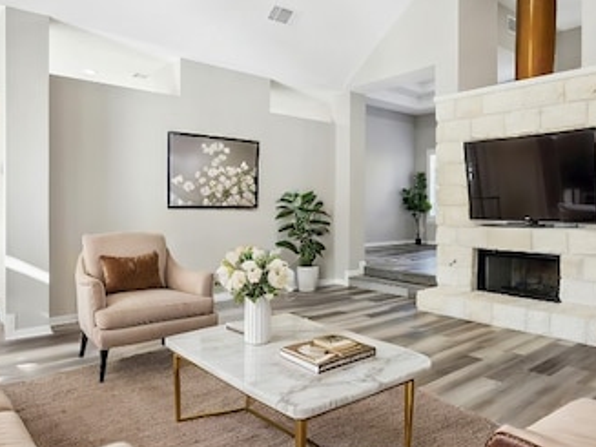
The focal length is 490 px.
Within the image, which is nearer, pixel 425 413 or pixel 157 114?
pixel 425 413

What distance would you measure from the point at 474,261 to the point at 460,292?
0.37 m

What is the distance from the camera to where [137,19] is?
5.00 meters

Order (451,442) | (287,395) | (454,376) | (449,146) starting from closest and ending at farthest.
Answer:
(287,395)
(451,442)
(454,376)
(449,146)

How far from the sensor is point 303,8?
5353mm

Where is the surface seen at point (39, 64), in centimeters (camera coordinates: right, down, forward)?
(-224, -142, 471)

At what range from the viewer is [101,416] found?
2920 millimetres

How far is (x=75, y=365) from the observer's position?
3.86 meters

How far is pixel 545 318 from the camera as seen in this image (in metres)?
4.02

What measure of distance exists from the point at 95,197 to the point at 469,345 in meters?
3.92

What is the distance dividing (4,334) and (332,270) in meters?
3.79

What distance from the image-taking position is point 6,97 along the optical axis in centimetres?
459

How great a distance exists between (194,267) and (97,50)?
8.49ft

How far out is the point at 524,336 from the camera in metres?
4.06

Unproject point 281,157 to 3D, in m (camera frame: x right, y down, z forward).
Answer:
(-0.16, -0.88, 6.53)

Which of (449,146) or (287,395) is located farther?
(449,146)

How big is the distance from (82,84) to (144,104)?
0.60 m

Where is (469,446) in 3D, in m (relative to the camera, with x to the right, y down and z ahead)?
(0.86, 1.09, 2.32)

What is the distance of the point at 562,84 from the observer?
402 cm

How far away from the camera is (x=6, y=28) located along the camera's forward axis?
457 centimetres

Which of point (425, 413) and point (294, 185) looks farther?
point (294, 185)

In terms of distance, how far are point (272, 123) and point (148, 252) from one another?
2.83m

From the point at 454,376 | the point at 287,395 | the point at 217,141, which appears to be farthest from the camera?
the point at 217,141
